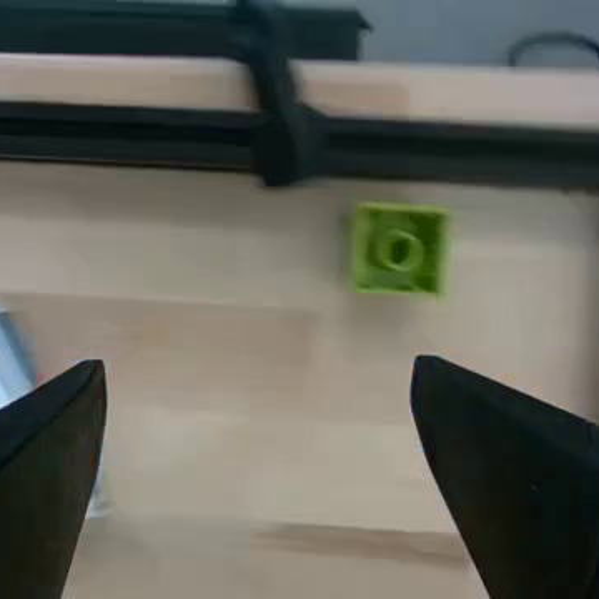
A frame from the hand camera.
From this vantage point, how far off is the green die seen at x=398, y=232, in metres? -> Approximately 0.194 m.
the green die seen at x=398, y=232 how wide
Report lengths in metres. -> Approximately 0.033 m.
